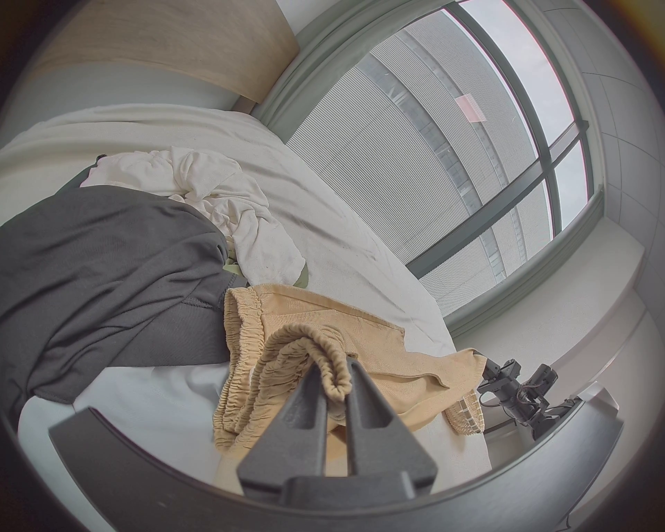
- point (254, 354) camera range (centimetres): 13
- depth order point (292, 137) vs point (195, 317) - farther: point (292, 137)
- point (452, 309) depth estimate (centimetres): 159
